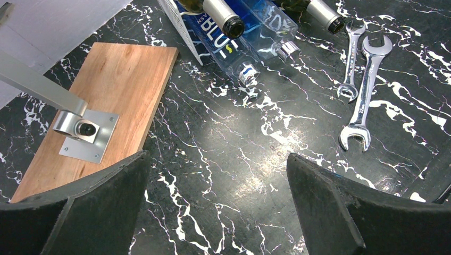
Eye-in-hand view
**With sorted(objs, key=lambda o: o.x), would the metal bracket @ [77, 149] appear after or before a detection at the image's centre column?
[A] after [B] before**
B

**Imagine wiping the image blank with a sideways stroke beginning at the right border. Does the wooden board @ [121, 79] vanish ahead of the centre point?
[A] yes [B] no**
B

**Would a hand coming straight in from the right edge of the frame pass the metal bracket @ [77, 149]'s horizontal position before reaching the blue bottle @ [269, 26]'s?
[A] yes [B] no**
B

